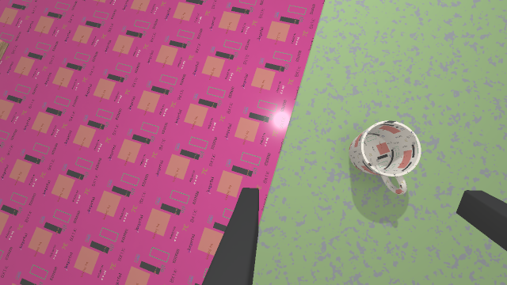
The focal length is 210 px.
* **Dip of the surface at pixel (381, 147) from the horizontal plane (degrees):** 0
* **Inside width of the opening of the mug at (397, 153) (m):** 0.082
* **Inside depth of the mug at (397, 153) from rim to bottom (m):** 0.069
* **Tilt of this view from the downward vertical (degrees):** 11
